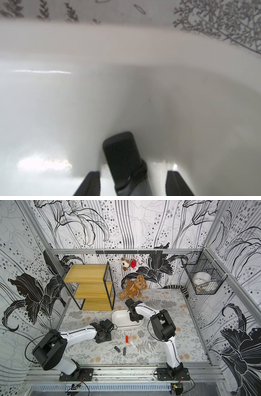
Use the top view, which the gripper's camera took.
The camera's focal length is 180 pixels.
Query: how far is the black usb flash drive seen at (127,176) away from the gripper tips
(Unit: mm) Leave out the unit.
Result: 4
